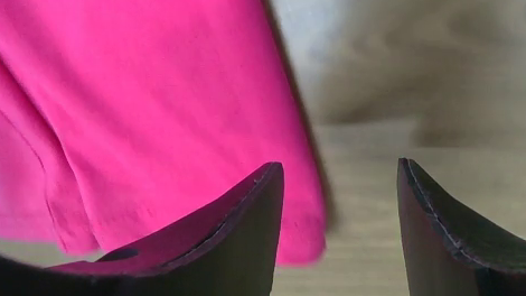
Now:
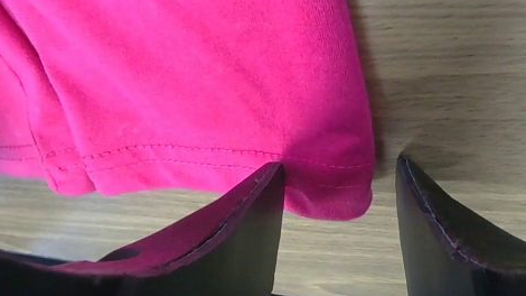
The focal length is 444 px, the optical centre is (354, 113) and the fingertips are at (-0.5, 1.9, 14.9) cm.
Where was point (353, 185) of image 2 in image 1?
[310, 234]
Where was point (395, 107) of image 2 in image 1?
[338, 178]
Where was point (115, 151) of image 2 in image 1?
[119, 217]
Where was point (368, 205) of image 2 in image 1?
[324, 253]
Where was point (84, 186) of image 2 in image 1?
[89, 247]
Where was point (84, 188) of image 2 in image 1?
[89, 248]
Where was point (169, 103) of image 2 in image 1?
[165, 175]
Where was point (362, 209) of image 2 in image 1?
[319, 255]
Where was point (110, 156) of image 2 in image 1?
[114, 221]
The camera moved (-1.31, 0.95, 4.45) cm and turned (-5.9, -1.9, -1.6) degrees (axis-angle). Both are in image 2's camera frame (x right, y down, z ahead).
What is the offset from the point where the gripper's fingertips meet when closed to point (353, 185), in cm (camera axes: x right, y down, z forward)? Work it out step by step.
In image 1: (310, 234)
Lens distortion: small
With the camera's turn undone = (310, 234) rotated by (5.9, 1.9, 1.6) degrees = (323, 185)
Disparity in x = 323 - 353 = -30 px
Pixels from centre = 323 - 354 = -31 px
Depth = (focal length * move right - pixels from centre * move ahead) / disparity = (444 * (-1.31) - (-31) * 4.45) / (-30) = (-581.64 - (-137.95)) / (-30) = -443.69 / (-30) = 14.8 cm
Right of the camera = (x - centre x) * depth / focal length = (353 - 354) * 14.8 / 444 = 0.0 cm
Down from the camera = (y - centre y) * depth / focal length = (185 - 113) * 14.8 / 444 = 2.4 cm
From the fingertips = (right, down, depth) - fingertips = (0.0, 2.4, 14.8) - (-0.5, 1.9, 14.9) = (0.5, 0.5, -0.1) cm
Between the fingers? yes
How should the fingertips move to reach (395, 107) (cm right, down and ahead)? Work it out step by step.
In image 1: (338, 178)
Lens distortion: small
With the camera's turn undone = (338, 178) rotated by (5.9, 1.9, 1.6) degrees = (352, 132)
Disparity in x = 352 - 395 = -43 px
Pixels from centre = 352 - 354 = -2 px
Depth = (focal length * move right - pixels from centre * move ahead) / disparity = (444 * (-1.31) - (-2) * 4.45) / (-43) = (-581.64 - (-8.9)) / (-43) = -572.74 / (-43) = 13.3 cm
Right of the camera = (x - centre x) * depth / focal length = (395 - 354) * 13.3 / 444 = 1.2 cm
Down from the camera = (y - centre y) * depth / focal length = (107 - 113) * 13.3 / 444 = -0.2 cm
From the fingertips = (right, down, depth) - fingertips = (1.2, -0.2, 13.3) - (-0.5, 1.9, 14.9) = (1.7, -2.1, -1.6) cm
Between the fingers? no
